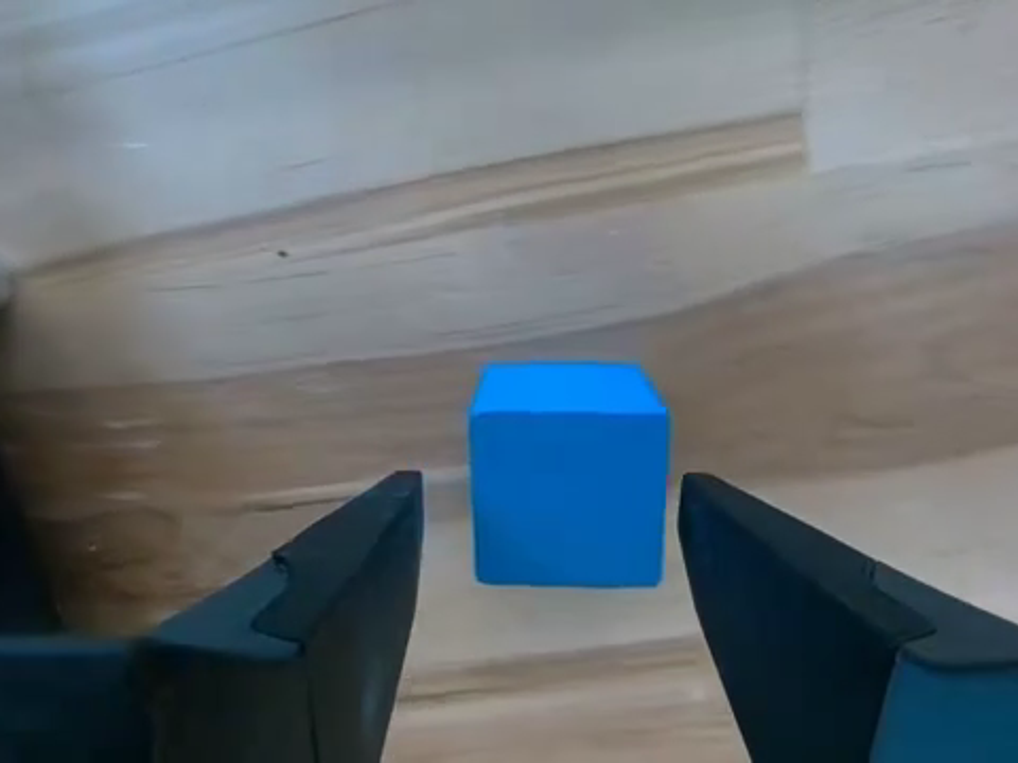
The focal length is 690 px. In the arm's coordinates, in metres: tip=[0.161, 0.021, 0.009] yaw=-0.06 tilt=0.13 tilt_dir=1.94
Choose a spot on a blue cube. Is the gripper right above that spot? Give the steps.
Blue cube: at (565, 471)
Where the gripper would land: (564, 507)
Gap right in the image ≈ 0.000 m
Gap up in the image ≈ 0.008 m
Image right, in the arm's axes = (cos(yaw), sin(yaw)) = (cos(-0.06), sin(-0.06)) = (0.998, -0.060)
Image up, in the arm's axes = (-sin(yaw), cos(yaw)) = (0.060, 0.998)
Move = gap right × image right + gap up × image up = 0.000 × (0.998, -0.060) + 0.008 × (0.060, 0.998) = (0.000, 0.008) m
Target = tip + move = (0.161, 0.021) + (0.000, 0.008) = (0.161, 0.029) m
Distance to move = √(0.000² + 0.008²) = 0.008 m
Lined up (within 0.02 m)? 0.008 < 0.02, so yes
